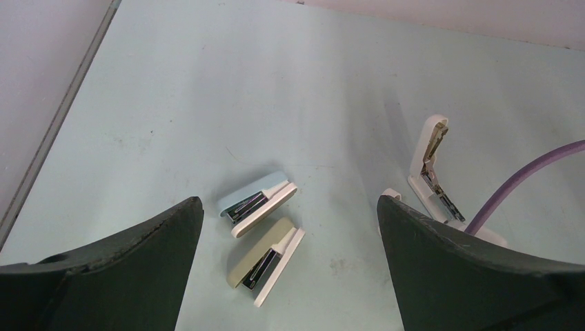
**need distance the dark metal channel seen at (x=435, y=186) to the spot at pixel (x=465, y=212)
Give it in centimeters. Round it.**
~8 centimeters

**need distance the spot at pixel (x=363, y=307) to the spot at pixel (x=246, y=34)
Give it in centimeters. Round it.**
~50 centimeters

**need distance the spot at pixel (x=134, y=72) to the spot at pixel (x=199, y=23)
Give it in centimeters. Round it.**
~16 centimeters

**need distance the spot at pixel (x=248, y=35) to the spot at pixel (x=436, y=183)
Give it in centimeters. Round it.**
~42 centimeters

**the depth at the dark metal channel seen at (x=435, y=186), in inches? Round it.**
~17 inches

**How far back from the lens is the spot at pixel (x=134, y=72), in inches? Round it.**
~19 inches

